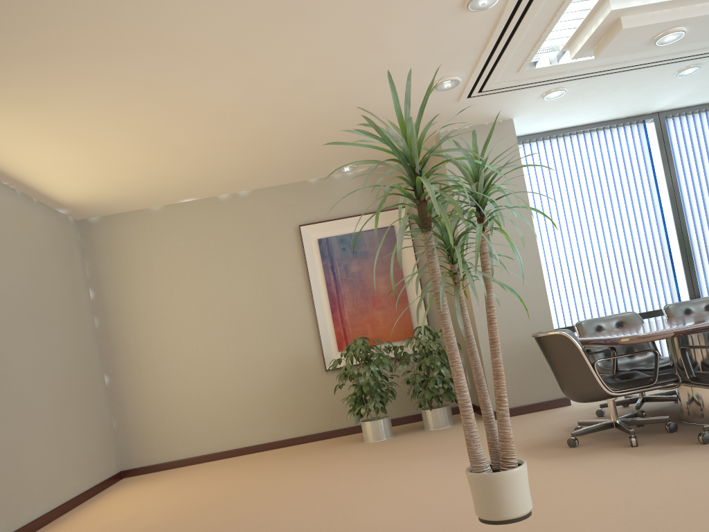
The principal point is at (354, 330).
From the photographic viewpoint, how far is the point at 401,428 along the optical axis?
22.6 feet

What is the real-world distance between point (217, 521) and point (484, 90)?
4213 millimetres

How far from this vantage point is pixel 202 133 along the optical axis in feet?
17.2

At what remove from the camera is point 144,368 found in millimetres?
7095

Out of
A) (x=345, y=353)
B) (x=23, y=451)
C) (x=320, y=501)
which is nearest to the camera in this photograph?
(x=320, y=501)

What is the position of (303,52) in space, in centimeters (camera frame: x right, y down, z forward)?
(-35, -190, 417)

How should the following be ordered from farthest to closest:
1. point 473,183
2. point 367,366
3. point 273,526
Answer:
point 367,366 → point 273,526 → point 473,183

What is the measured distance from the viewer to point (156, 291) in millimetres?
7127

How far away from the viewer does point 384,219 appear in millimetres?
7221

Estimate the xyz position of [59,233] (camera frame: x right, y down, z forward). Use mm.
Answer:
(-3167, -1044, 6564)

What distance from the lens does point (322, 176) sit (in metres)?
7.18

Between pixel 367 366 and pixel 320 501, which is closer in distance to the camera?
pixel 320 501

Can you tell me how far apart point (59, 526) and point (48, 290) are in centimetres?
235

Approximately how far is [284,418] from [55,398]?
2.45 meters

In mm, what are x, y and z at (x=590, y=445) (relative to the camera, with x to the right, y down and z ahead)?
(1690, 817, 4376)

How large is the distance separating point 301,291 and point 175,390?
6.11ft

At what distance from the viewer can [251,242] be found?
7183 millimetres

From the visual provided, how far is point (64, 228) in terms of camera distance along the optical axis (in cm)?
672

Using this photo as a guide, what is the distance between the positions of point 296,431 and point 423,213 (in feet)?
16.4

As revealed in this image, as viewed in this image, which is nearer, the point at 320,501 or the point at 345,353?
the point at 320,501

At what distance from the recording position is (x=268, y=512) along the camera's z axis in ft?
13.7

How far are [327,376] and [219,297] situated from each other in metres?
1.56

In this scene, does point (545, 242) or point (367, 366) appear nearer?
point (367, 366)
